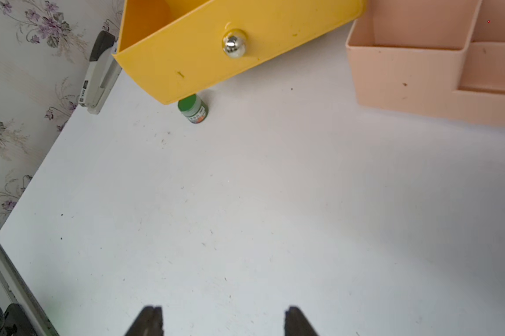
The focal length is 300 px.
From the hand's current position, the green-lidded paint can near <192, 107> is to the left.
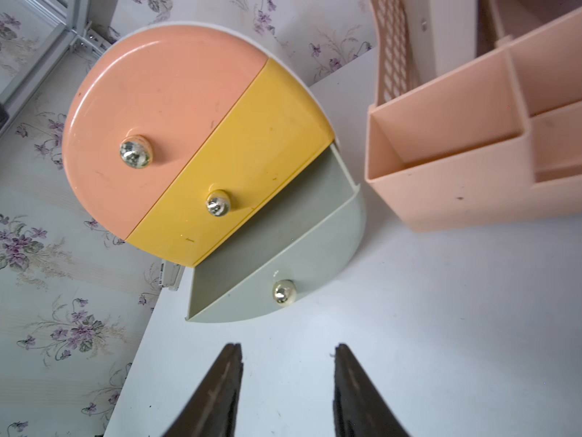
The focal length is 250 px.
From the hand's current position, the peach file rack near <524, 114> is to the right.
